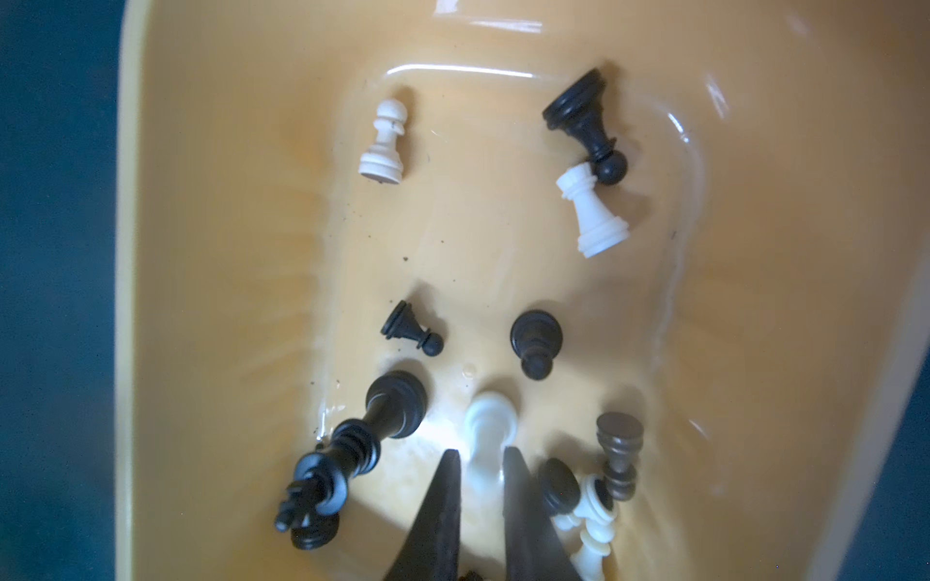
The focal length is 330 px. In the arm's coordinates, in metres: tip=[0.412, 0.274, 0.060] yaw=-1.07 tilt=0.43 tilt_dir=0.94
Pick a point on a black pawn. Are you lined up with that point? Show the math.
Black pawn: pixel (402, 325)
Going straight down, the gripper lands at: (485, 423)
Gap right in the picture ≈ -0.033 m
Gap up in the picture ≈ 0.034 m
Picture right, in the arm's axes = (cos(yaw), sin(yaw)) = (cos(-1.07), sin(-1.07)) = (0.480, -0.877)
Picture up, in the arm's axes = (-sin(yaw), cos(yaw)) = (0.877, 0.480)
Move = gap right × picture right + gap up × picture up = -0.033 × (0.480, -0.877) + 0.034 × (0.877, 0.480) = (0.014, 0.045) m
Target = tip + move = (0.412, 0.274) + (0.014, 0.045) = (0.426, 0.319) m
Distance to move = √(0.014² + 0.045²) = 0.047 m
Lined up (within 0.02 m)? 0.047 ≥ 0.02, so no
